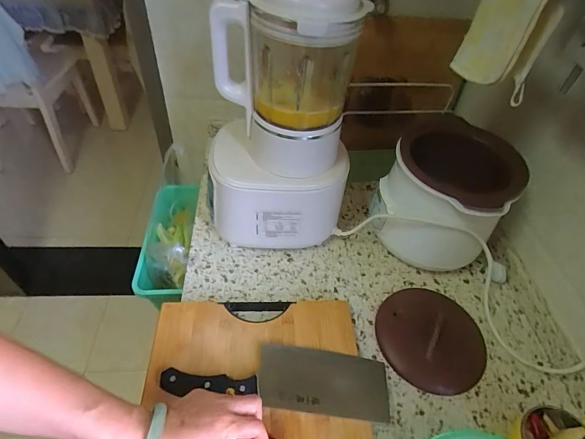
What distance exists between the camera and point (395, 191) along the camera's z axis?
59.9cm

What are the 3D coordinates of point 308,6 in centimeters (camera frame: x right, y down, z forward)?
(1.7, -23.3, 38.5)

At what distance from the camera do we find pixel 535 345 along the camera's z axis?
56.8 cm

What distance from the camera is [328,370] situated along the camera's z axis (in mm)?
484

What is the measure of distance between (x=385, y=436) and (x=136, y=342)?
117.5 cm

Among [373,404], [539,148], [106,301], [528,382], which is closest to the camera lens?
[373,404]

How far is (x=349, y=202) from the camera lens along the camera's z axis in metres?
0.759

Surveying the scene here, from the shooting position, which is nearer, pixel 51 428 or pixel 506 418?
pixel 51 428

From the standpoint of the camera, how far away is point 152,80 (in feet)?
2.671

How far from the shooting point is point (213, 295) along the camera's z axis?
0.582m

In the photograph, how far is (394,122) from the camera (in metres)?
0.767

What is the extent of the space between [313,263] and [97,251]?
1.265m

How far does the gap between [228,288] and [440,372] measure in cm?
35.0

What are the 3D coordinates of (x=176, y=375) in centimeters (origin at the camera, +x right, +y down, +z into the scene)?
(-14.9, 20.1, 45.1)

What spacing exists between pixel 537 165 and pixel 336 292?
1.324 feet

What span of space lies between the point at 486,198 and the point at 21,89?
180.5 centimetres

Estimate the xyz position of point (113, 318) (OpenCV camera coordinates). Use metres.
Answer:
(-0.699, 0.388, 1.371)

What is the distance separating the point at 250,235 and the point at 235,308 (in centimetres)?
12.6

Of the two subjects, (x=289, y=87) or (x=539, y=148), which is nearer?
(x=289, y=87)

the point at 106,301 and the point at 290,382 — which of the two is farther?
the point at 106,301

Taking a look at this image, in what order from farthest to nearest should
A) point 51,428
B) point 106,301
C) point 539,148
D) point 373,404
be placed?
point 106,301 → point 539,148 → point 373,404 → point 51,428

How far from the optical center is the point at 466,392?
0.506 metres

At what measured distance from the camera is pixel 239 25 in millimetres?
435
